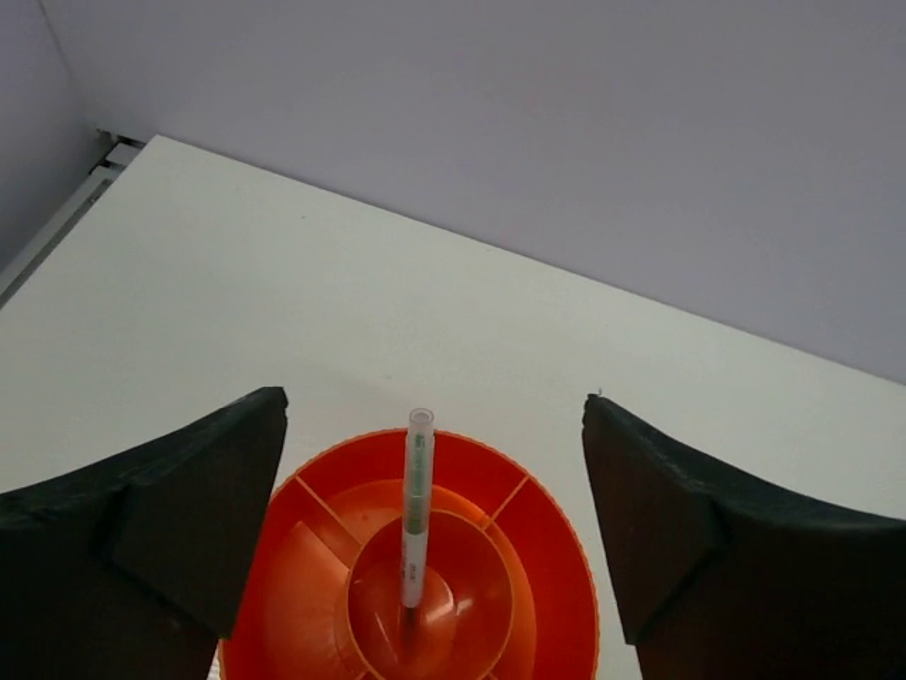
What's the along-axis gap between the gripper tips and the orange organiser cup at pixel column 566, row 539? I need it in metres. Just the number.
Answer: 0.008
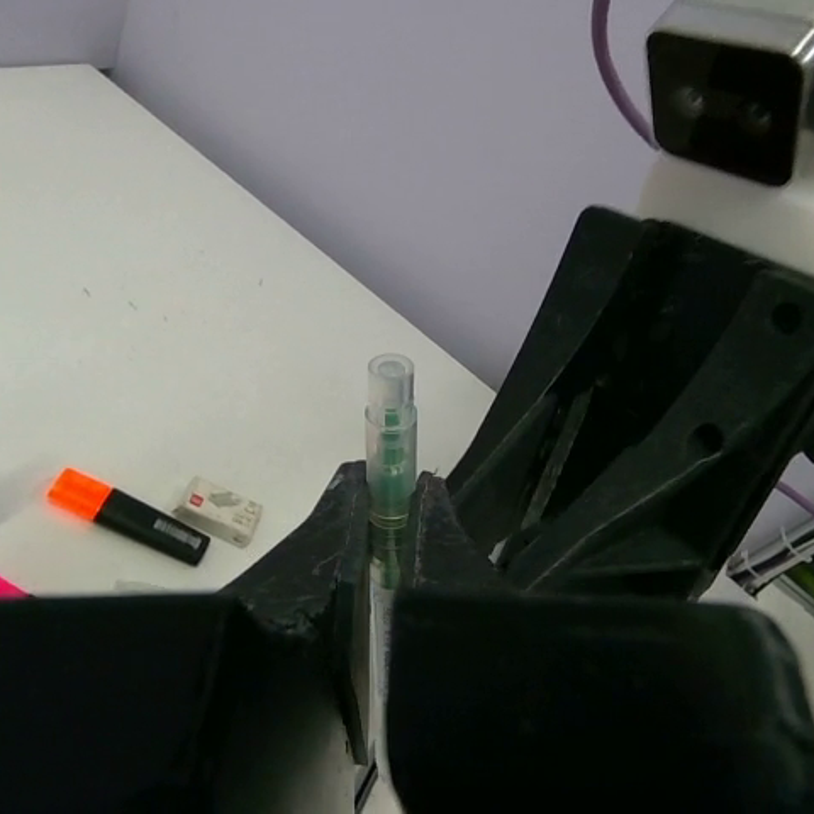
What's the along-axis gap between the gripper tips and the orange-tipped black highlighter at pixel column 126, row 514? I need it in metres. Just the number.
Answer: 0.141
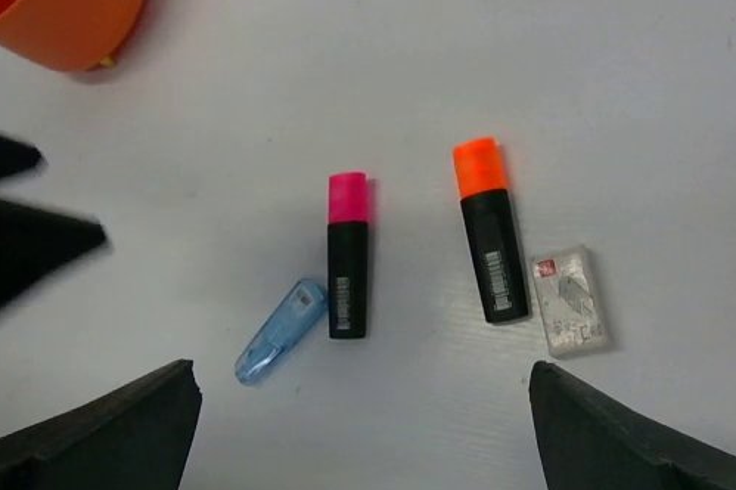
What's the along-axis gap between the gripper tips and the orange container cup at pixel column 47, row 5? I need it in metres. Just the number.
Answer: 0.355
